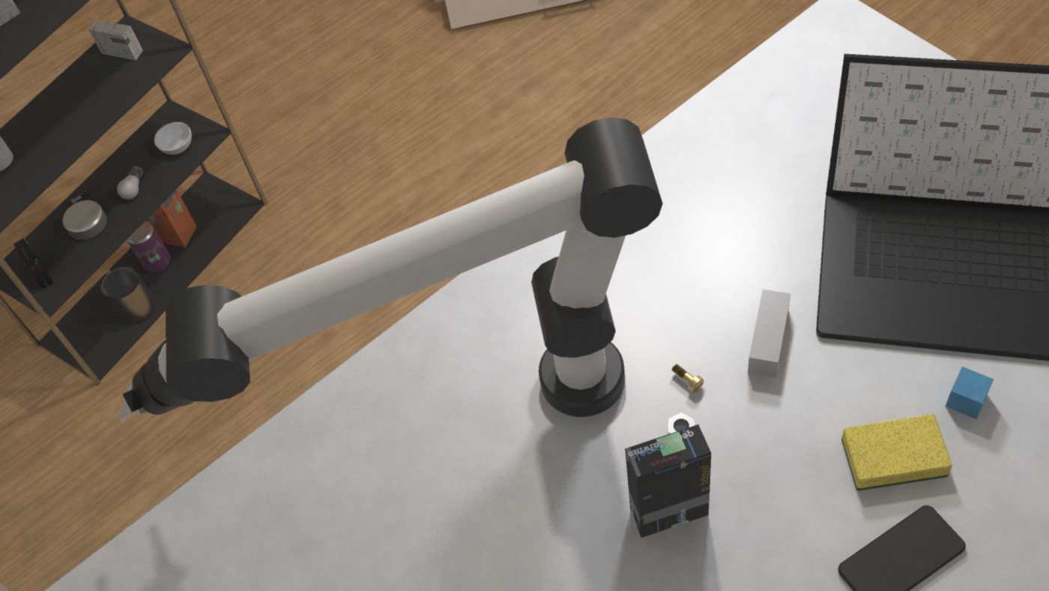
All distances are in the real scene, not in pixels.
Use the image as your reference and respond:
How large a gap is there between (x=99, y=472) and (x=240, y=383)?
145.7 cm

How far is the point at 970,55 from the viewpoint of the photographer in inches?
116.71

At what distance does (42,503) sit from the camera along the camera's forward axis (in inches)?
100.46

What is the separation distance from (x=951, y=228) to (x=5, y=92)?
8.436 ft

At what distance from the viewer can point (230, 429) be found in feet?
8.540

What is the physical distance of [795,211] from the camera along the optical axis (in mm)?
1729

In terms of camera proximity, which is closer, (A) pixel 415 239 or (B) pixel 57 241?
(A) pixel 415 239

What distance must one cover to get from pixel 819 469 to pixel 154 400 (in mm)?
798

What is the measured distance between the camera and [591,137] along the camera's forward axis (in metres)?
1.261

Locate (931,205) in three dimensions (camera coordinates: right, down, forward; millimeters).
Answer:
(567, -125, 1694)

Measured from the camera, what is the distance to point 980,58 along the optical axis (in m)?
2.957

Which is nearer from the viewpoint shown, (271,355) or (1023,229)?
(1023,229)

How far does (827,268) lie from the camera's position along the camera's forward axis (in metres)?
1.655

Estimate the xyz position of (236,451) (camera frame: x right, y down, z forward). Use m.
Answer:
(-0.381, 0.206, 1.609)

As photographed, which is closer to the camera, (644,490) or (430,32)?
(644,490)

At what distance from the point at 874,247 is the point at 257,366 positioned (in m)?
1.492

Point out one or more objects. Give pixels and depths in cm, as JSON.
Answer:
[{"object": "cube", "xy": [969, 392], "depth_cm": 149.9}, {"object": "sponge", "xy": [896, 452], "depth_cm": 147.7}]

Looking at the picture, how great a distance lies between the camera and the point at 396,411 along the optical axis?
63.67 inches
